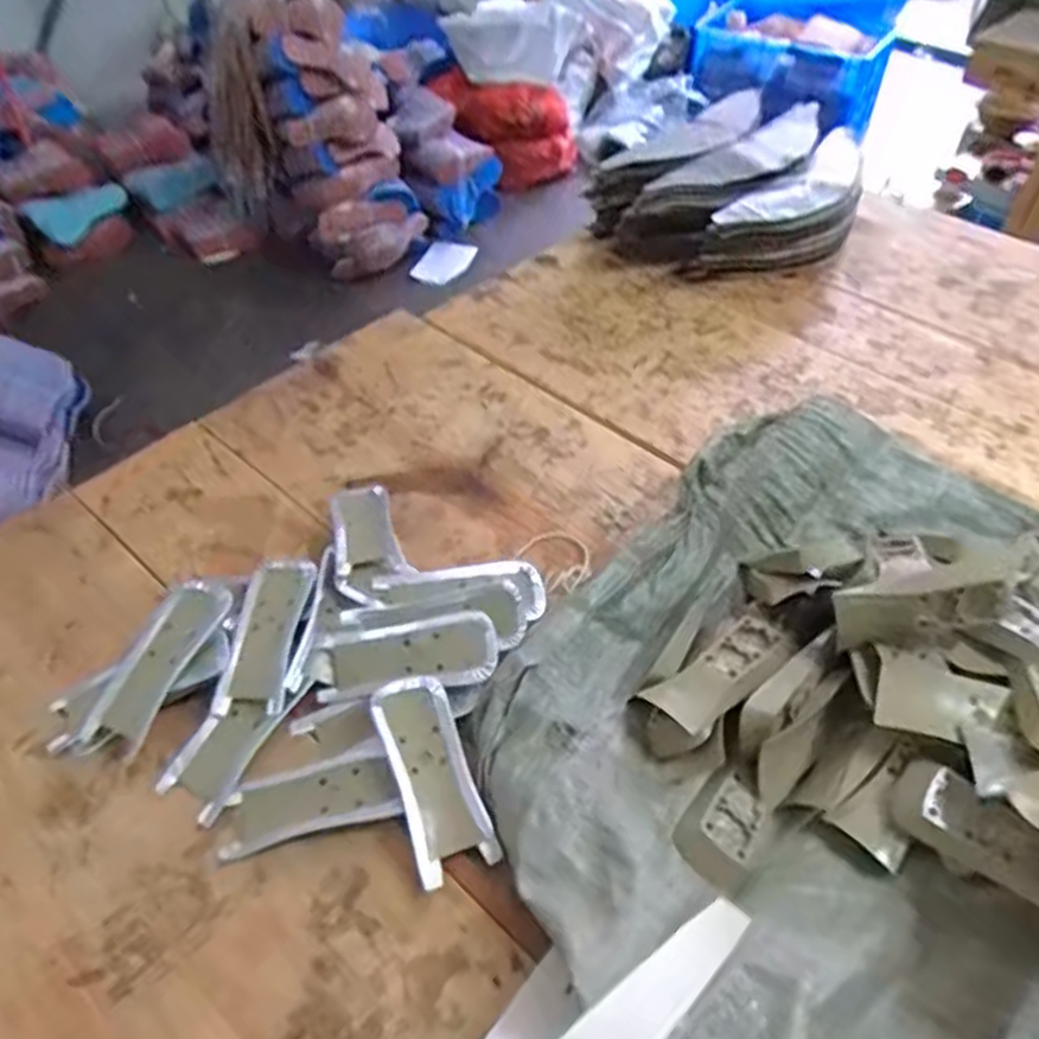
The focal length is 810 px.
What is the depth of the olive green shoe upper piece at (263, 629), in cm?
54.8
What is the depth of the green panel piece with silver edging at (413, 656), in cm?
53.4
